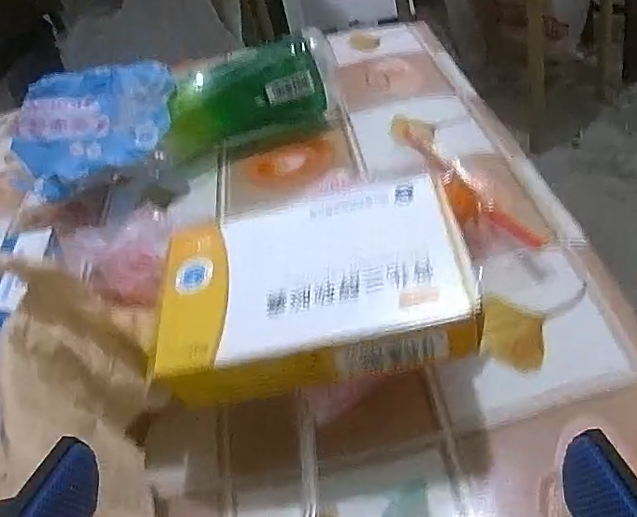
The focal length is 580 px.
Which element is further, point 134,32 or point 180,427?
point 134,32

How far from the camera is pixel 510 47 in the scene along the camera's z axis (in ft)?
4.631

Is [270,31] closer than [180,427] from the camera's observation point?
No

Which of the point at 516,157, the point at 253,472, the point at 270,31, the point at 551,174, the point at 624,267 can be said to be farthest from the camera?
the point at 270,31

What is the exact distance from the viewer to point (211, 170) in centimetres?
43.3

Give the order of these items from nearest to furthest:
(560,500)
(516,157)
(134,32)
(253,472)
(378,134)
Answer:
(560,500)
(253,472)
(516,157)
(378,134)
(134,32)

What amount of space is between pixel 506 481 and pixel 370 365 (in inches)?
3.10

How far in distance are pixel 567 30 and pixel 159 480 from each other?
5.016 ft

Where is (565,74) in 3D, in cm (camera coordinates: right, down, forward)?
(64.9, -49.3, 136.8)

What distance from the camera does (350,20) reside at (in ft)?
5.616

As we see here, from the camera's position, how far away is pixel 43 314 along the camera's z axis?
22.3 centimetres

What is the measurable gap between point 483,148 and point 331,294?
22.8 centimetres

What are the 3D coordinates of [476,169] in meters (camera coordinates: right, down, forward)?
(0.103, -0.058, 0.363)

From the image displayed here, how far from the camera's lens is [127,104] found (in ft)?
1.315

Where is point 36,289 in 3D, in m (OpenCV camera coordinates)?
(-0.119, 0.012, 0.222)

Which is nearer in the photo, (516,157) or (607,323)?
(607,323)

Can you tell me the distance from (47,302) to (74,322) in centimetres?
1.5

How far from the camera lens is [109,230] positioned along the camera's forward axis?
0.405 meters

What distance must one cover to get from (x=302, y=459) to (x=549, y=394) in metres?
0.113

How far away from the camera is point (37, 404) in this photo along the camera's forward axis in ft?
0.630

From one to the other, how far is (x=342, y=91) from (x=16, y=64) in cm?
110.6

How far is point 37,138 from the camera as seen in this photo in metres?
0.393

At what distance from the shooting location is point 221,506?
0.755 feet
